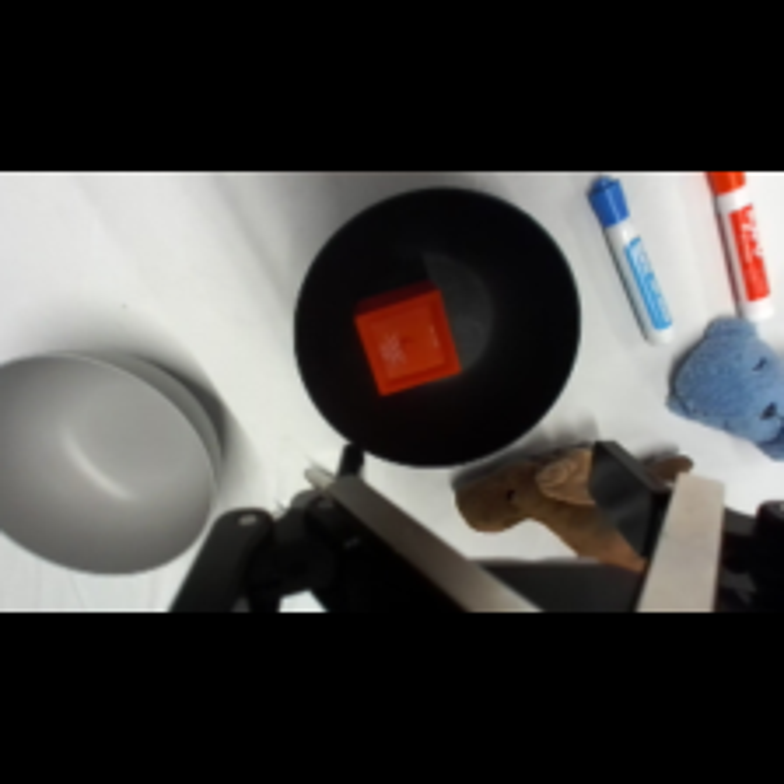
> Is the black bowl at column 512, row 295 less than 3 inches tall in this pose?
Yep.
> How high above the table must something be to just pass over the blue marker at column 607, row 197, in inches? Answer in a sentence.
Its top is 0.6 inches up.
